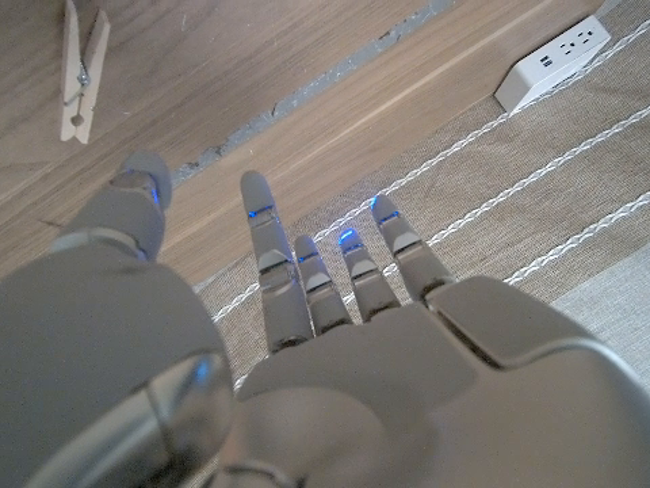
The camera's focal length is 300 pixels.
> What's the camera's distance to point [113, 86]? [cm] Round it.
Somewhere near 17 centimetres.
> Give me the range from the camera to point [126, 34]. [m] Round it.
About 0.16 metres from the camera.
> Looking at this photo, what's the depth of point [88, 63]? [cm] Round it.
Its depth is about 15 centimetres.
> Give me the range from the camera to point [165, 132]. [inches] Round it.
About 9 inches from the camera.
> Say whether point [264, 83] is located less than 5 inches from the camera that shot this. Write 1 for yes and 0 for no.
0
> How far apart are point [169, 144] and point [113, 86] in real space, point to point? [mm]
~59 millimetres
